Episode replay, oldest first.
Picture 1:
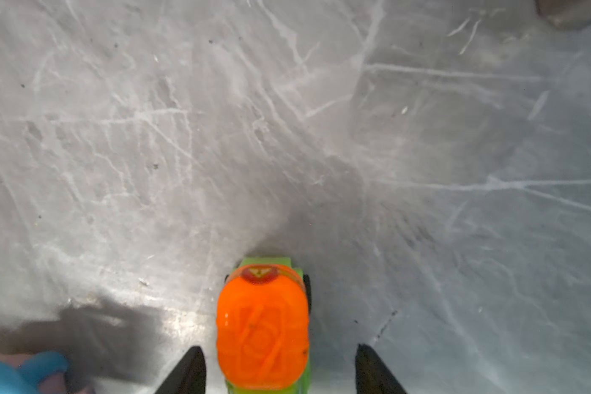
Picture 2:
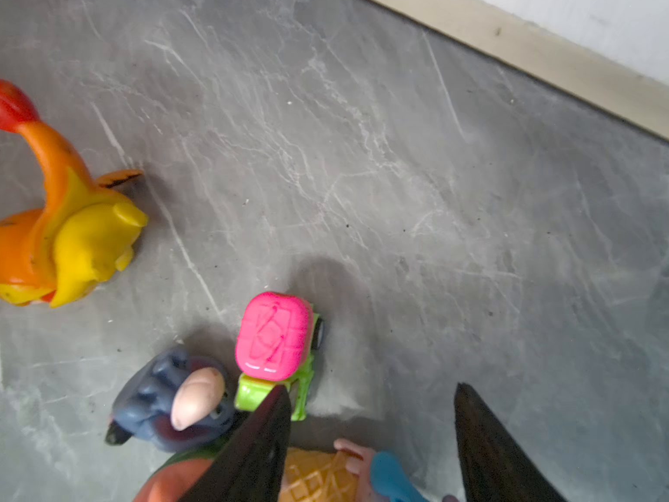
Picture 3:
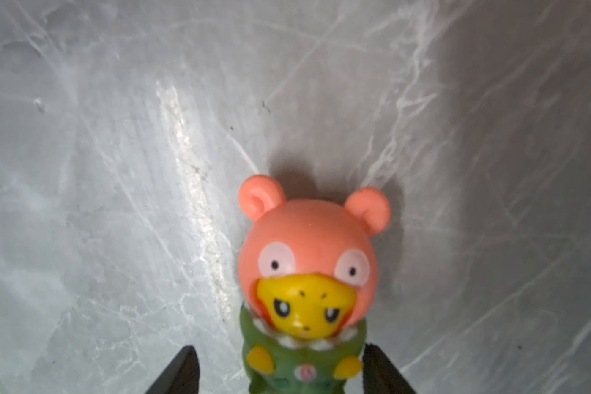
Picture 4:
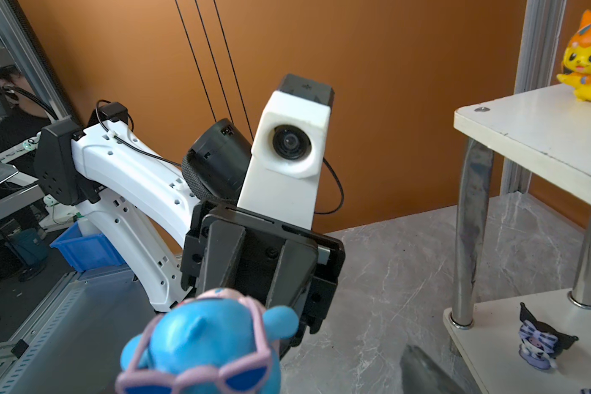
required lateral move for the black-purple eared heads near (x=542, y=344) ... right
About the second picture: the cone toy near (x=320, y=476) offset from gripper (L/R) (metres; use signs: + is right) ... -0.018
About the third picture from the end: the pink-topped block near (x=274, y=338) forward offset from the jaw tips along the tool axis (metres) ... 0.018
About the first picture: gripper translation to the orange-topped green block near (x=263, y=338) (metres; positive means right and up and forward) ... -0.003, +0.022, -0.010
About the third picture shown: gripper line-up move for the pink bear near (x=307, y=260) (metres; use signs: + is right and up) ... +0.008, +0.041
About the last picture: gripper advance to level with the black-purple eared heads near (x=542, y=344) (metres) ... 0.145
